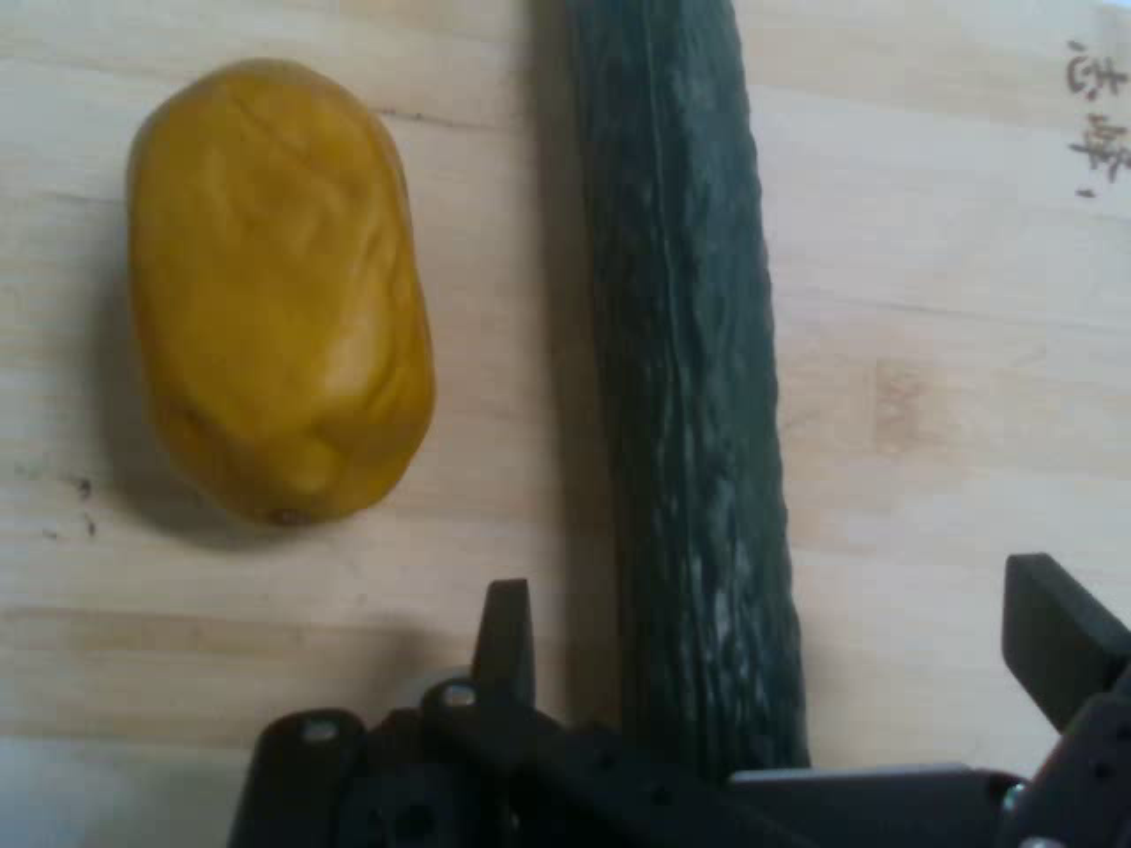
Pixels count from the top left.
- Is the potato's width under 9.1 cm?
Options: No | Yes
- Yes
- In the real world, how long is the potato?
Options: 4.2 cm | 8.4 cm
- 8.4 cm
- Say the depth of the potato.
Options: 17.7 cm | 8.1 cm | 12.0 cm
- 17.7 cm
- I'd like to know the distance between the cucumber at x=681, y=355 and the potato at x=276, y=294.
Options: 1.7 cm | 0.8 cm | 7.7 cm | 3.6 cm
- 7.7 cm
